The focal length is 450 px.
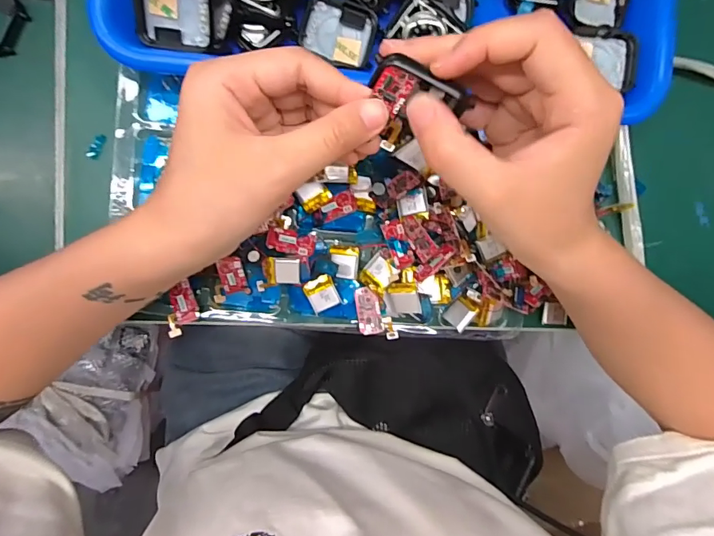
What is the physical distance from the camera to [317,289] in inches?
11.31

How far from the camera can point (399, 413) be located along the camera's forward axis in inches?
15.81

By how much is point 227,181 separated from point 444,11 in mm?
164

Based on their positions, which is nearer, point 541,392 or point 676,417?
point 676,417

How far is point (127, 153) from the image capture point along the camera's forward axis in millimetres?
266

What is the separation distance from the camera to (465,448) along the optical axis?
15.78 inches

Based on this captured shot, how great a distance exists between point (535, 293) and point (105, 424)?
82.2 cm

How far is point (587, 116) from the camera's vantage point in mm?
180

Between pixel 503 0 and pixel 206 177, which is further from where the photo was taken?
pixel 503 0

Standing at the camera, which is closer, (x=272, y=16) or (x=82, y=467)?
(x=272, y=16)

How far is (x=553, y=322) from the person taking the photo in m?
0.310

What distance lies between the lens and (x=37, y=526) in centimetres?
23.8

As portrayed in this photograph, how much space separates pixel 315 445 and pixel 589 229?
0.246 meters

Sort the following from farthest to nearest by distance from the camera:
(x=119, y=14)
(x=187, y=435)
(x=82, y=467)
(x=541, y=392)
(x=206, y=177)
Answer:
(x=82, y=467), (x=541, y=392), (x=187, y=435), (x=119, y=14), (x=206, y=177)

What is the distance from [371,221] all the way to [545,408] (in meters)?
0.554

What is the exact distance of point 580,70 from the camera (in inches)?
6.78

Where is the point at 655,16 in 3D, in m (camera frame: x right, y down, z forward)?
(0.177, -0.150, 0.272)

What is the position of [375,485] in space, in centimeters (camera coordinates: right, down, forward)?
(1.2, 14.3, 29.9)

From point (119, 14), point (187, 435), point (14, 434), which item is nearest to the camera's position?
point (119, 14)

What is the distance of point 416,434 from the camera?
402 mm

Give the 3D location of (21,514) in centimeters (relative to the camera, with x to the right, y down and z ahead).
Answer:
(-17.9, 13.2, 23.8)

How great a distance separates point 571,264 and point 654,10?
0.173 meters

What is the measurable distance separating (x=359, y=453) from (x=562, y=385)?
454 millimetres
